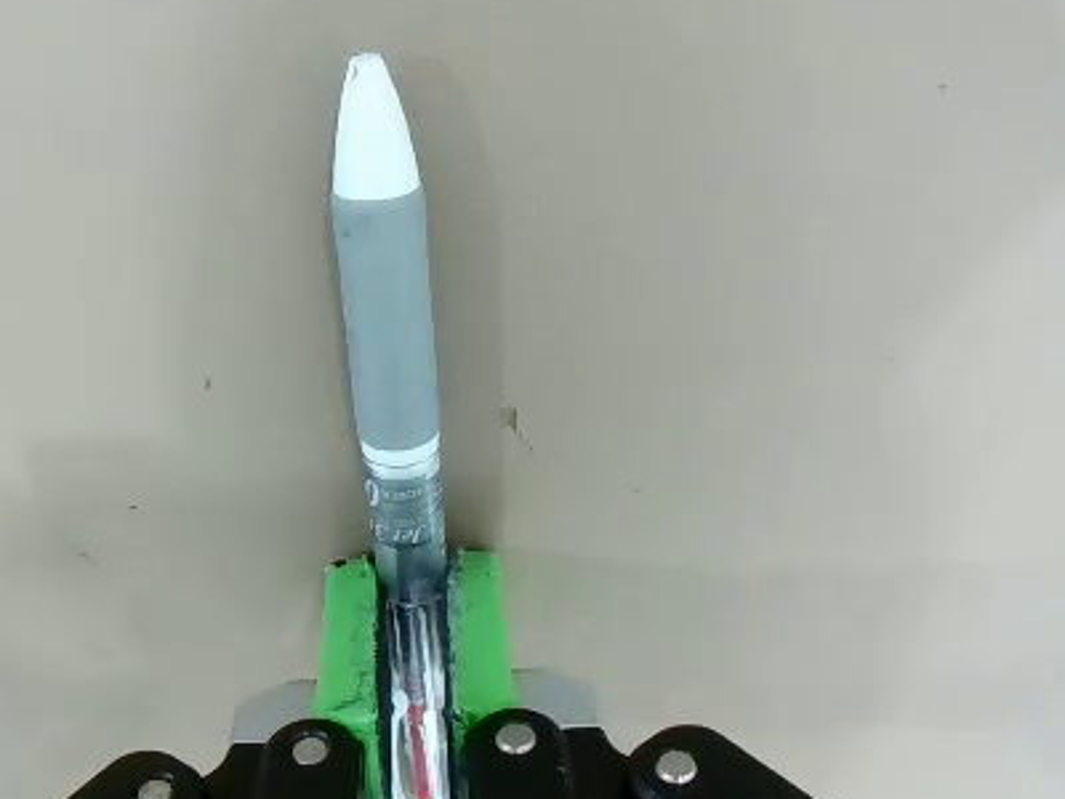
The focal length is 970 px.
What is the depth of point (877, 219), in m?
0.117
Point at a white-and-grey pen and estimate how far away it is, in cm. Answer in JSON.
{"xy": [379, 201], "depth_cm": 10.8}
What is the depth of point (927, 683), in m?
0.162
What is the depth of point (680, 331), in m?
0.127
